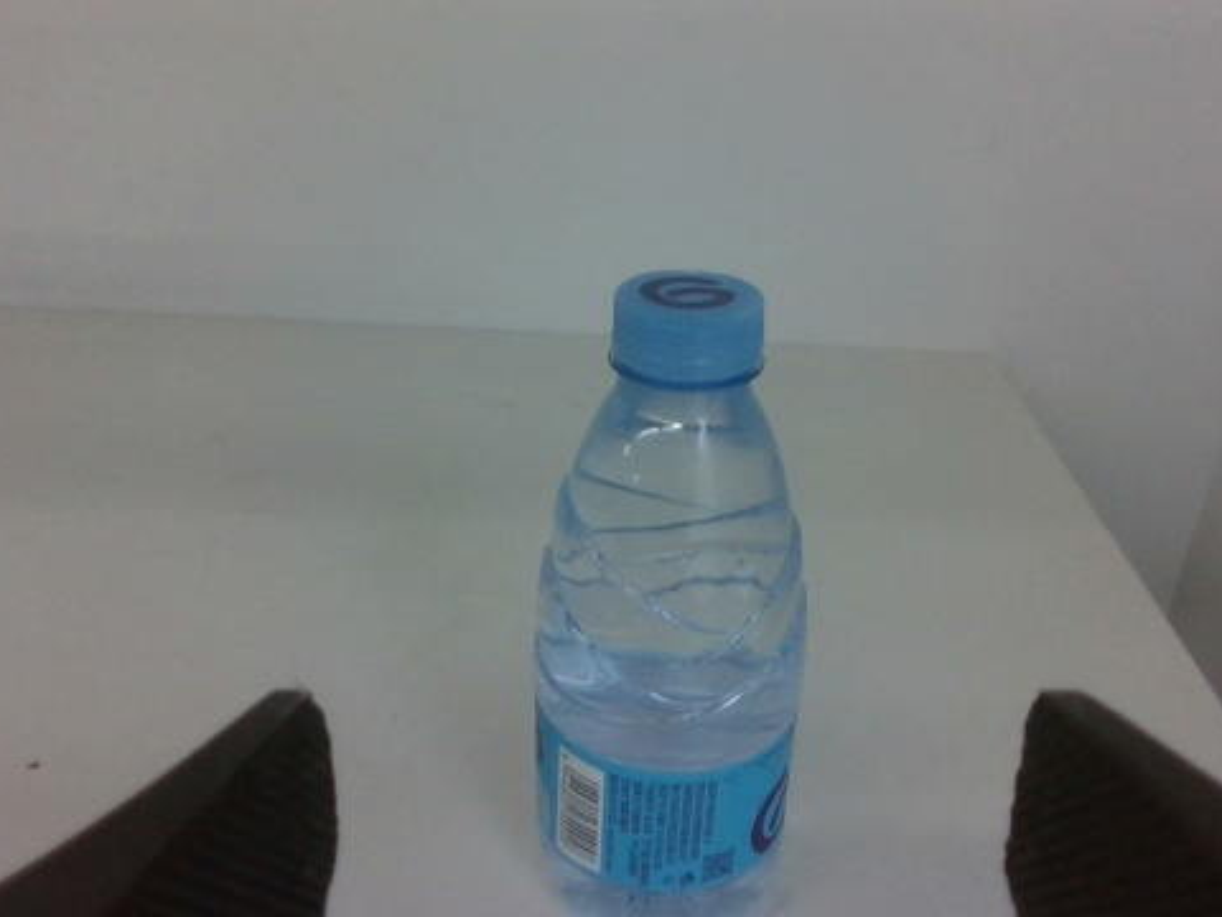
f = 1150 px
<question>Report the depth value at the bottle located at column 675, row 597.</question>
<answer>~23.9 centimetres.</answer>
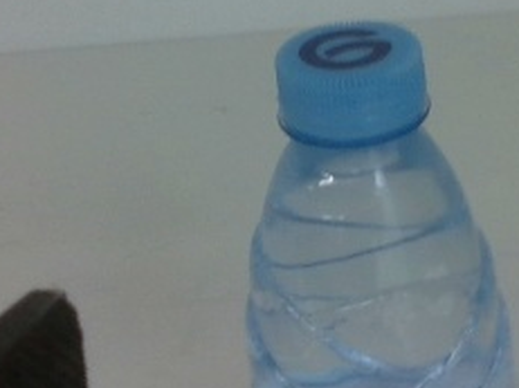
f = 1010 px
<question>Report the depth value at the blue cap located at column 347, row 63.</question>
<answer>~20.4 centimetres.</answer>
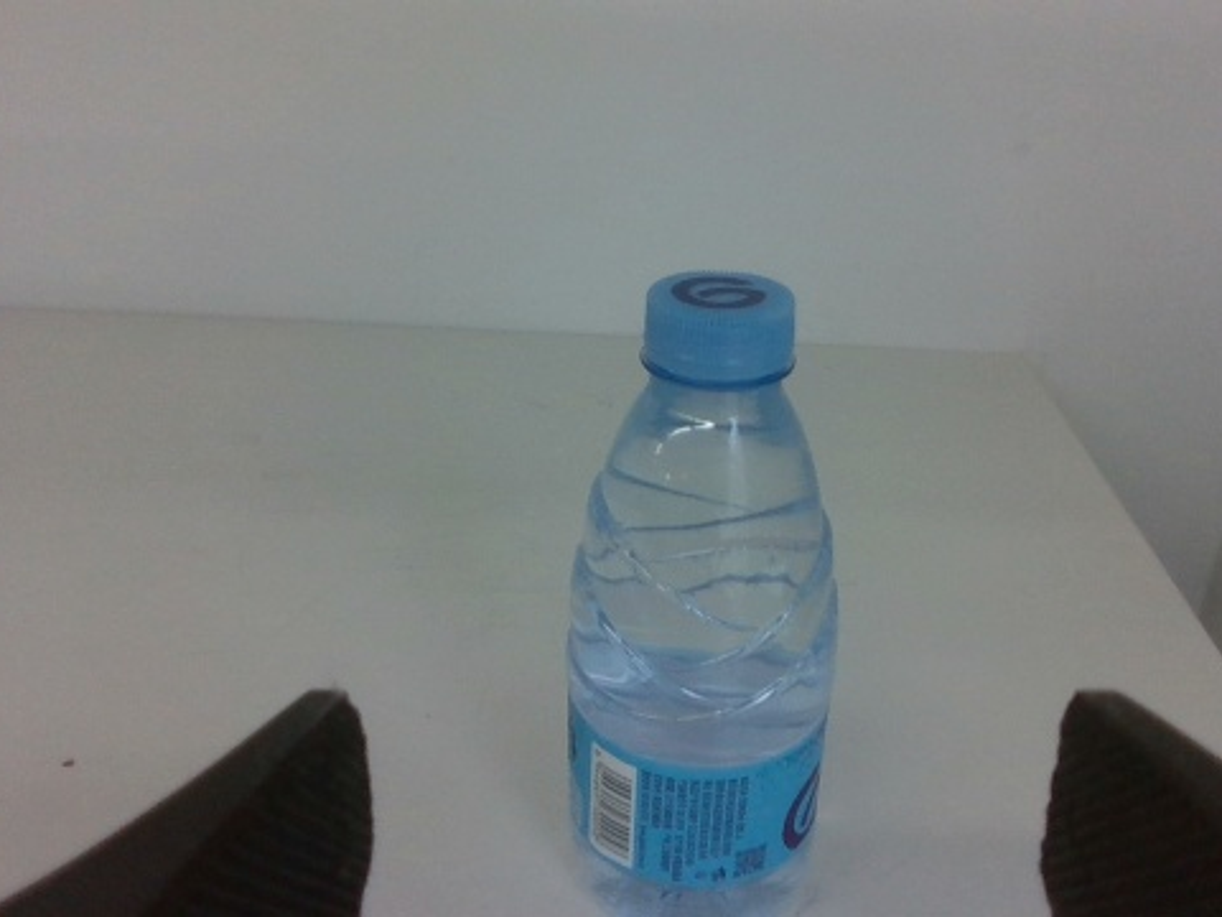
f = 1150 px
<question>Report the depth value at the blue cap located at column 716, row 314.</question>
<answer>~22.8 centimetres.</answer>
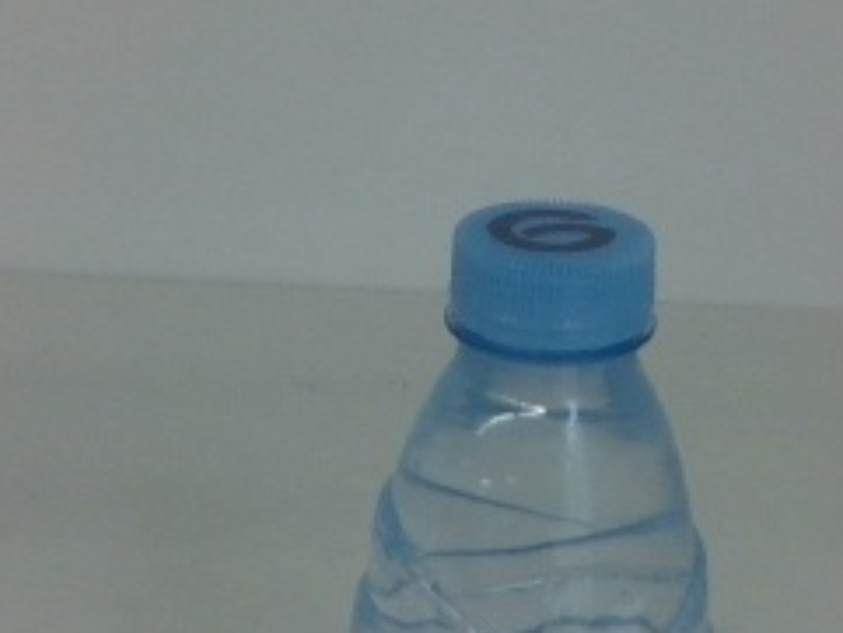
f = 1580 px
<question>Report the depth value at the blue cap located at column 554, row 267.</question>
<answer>~22.9 centimetres.</answer>
